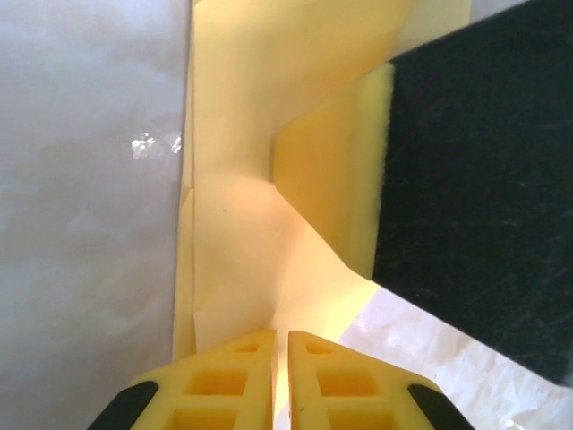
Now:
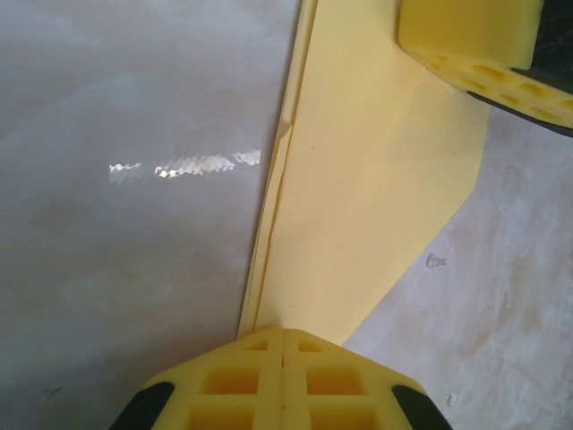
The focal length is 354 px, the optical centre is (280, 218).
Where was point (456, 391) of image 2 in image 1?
hidden
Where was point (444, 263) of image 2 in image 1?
hidden
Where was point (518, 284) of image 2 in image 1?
hidden
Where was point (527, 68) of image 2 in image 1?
moved
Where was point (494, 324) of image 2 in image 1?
hidden
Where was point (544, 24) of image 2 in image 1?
moved
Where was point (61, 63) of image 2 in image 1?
out of view
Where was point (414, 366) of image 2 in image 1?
hidden
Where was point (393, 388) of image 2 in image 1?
on the gripper
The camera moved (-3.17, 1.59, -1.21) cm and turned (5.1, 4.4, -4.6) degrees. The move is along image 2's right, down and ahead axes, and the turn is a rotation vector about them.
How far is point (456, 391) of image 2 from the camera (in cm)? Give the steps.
Same point in image 1: hidden, so can't triangulate
Estimated depth: about 16.0 cm
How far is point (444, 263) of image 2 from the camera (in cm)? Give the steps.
Same point in image 1: hidden, so can't triangulate
Estimated depth: about 13.9 cm
